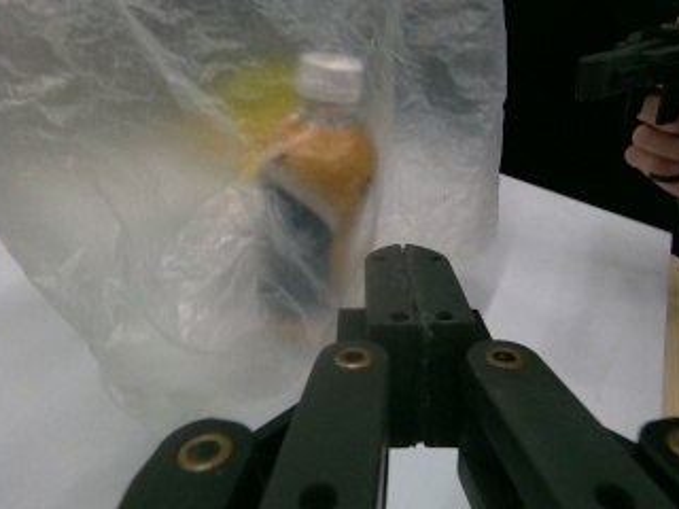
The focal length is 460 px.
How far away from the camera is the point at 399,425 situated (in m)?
0.080

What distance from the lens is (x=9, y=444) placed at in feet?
0.708

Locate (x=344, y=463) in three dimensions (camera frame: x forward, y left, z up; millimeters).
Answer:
(52, -1, -24)

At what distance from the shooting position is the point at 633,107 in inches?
12.68

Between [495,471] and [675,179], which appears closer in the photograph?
[495,471]

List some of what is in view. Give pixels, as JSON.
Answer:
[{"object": "bottle", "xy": [319, 181]}]

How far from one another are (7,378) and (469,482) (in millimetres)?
260

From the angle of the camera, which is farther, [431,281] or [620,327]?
[620,327]

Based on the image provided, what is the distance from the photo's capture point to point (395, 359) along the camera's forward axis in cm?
8.1

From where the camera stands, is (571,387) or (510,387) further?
(571,387)

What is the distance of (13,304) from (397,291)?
0.931 feet

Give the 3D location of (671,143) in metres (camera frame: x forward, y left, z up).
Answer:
(0.322, -0.241, 0.081)

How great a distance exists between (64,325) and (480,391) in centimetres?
28.0

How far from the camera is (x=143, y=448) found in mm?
222

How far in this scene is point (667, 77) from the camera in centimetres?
27.6

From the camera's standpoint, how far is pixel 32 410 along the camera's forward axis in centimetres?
23.1

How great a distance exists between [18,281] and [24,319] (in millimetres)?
38

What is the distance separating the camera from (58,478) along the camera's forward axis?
0.206 m
